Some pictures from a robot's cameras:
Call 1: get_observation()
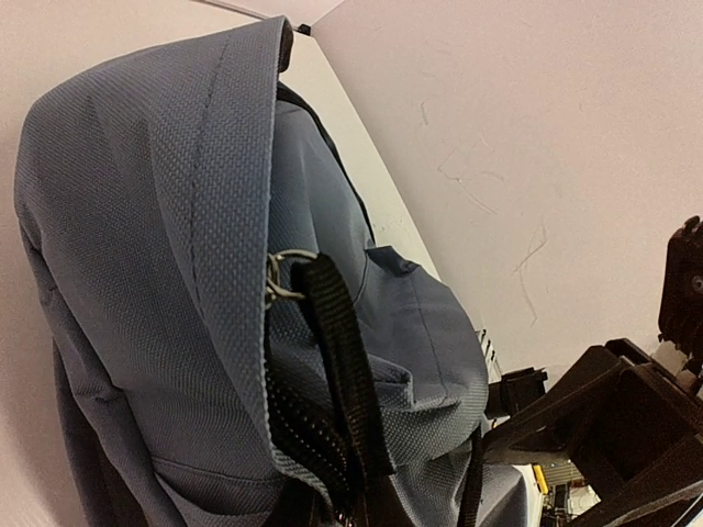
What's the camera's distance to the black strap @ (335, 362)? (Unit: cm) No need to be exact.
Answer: Roughly 7 cm.
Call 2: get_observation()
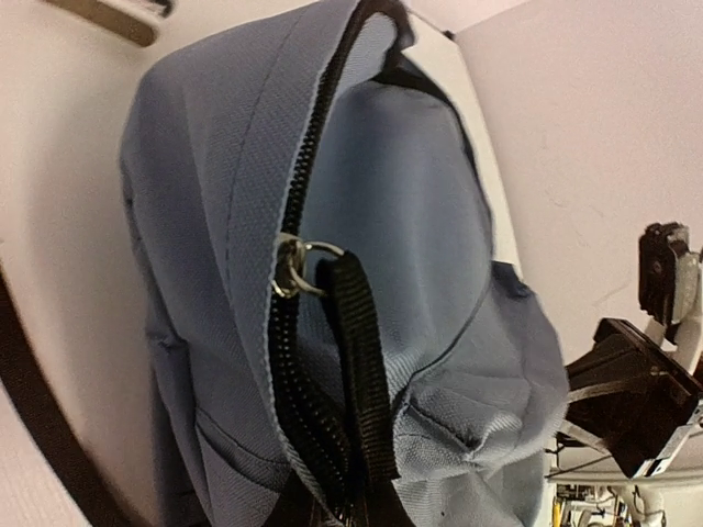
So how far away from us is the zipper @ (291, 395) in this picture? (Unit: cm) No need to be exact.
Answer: It's 7 cm away.
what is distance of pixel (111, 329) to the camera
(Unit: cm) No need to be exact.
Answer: It's 18 cm away.
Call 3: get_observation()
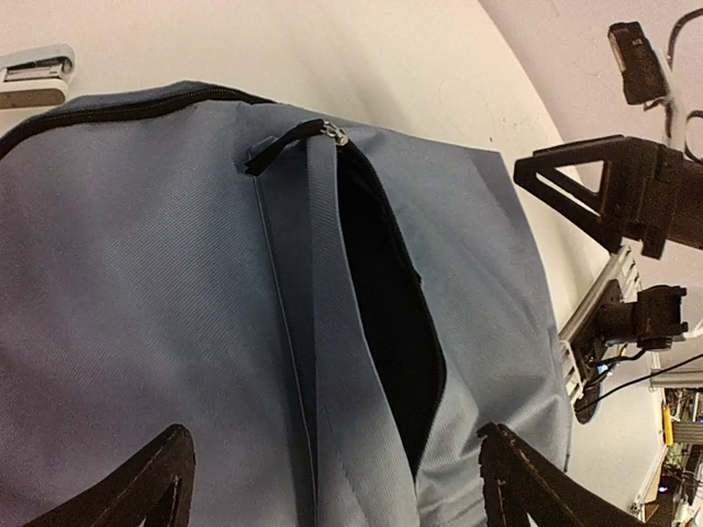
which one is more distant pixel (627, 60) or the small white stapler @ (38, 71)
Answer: The small white stapler @ (38, 71) is farther.
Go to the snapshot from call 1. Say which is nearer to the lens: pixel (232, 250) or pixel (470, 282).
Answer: Going with pixel (232, 250).
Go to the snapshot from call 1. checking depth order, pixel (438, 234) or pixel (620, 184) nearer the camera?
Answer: Pixel (620, 184) is closer to the camera.
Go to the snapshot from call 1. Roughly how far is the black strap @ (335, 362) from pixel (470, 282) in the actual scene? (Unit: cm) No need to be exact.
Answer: Best guess: 70 cm.
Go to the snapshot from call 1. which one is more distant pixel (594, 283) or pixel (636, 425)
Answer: The more distant is pixel (594, 283).
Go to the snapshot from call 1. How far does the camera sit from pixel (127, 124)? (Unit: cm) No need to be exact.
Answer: 8 cm.
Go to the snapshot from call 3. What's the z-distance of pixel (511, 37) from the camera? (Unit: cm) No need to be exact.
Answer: The camera is 56 cm from pixel (511, 37).
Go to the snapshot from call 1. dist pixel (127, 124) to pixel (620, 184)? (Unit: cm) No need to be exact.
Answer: Approximately 72 cm.
